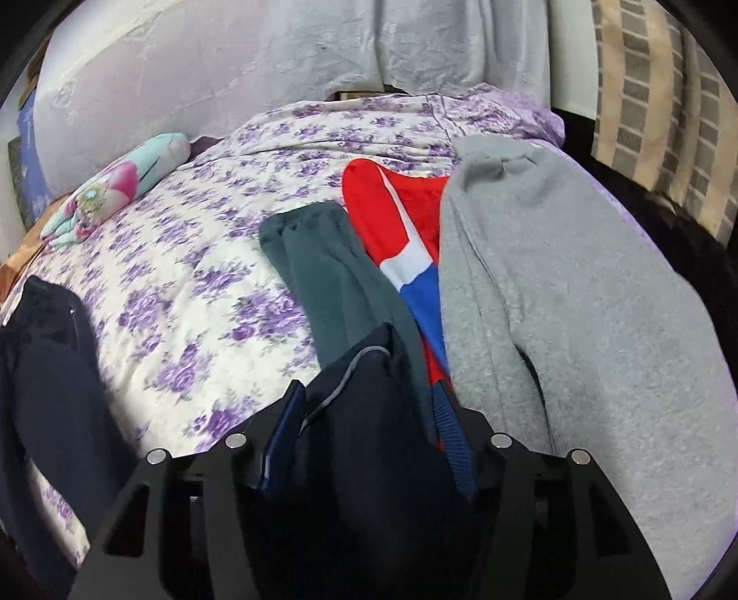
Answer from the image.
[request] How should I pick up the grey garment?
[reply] Pinch a fold and lift gently.
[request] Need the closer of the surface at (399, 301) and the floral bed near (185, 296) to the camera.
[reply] The surface at (399, 301)
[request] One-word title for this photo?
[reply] Laundry
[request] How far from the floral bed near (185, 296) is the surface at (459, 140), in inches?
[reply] 12.5in
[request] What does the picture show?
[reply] A gripper is holding dark fabric above a bed with a purple floral sheet, where several other garments are laid out.
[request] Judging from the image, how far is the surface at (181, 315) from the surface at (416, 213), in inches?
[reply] 9.8in
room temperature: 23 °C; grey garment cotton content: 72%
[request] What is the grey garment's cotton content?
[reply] The grey garment's cotton content is 72%.
